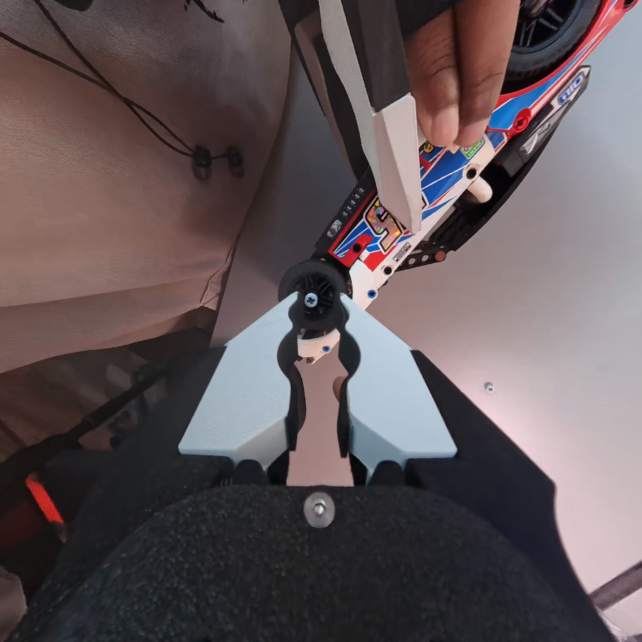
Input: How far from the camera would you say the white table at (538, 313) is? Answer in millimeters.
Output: 255
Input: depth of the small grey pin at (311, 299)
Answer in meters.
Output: 0.160
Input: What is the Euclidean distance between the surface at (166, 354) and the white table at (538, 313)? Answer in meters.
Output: 0.484
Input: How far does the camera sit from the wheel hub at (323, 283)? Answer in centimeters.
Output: 16.1
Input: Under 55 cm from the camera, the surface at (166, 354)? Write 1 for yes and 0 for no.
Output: 1
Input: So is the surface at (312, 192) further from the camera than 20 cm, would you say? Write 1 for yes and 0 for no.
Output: 1
